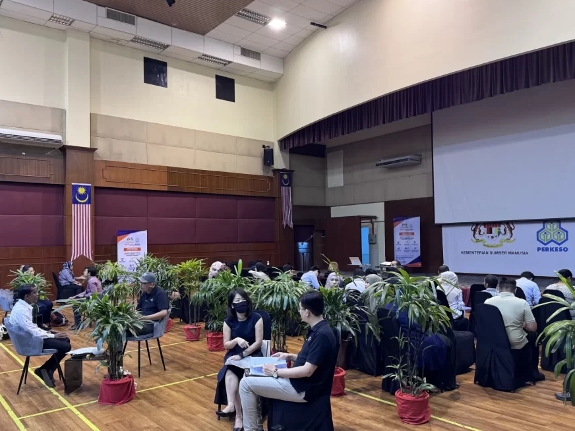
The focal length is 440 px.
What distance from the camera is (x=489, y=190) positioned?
412 inches

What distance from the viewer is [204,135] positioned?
1298cm

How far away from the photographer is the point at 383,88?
10112mm

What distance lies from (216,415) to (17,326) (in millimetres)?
1972

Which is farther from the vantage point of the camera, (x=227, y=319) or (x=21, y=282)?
(x=21, y=282)

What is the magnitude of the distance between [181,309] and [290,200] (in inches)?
300

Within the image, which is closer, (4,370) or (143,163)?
(4,370)

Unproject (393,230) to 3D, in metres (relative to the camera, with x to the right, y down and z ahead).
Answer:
(3.22, 0.48, 13.49)

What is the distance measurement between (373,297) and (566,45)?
6887 millimetres

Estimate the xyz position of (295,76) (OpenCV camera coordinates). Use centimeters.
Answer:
(22, -420, 1333)

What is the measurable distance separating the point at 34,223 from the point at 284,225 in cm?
733

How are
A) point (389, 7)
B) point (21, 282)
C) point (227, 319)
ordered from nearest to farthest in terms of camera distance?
1. point (227, 319)
2. point (21, 282)
3. point (389, 7)

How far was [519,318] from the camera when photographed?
13.3 feet

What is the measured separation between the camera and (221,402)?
345 cm

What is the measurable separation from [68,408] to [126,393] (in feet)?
1.60

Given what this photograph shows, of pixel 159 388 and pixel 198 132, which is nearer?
pixel 159 388

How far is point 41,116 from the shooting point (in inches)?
403

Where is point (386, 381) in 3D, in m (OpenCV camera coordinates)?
(0.93, 1.56, 4.14)

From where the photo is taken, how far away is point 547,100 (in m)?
9.49

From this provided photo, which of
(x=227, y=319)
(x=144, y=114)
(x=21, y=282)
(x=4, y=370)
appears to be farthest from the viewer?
(x=144, y=114)

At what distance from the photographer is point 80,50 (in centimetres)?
1071

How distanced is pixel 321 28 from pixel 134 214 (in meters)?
7.08

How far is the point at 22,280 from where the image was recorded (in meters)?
6.95
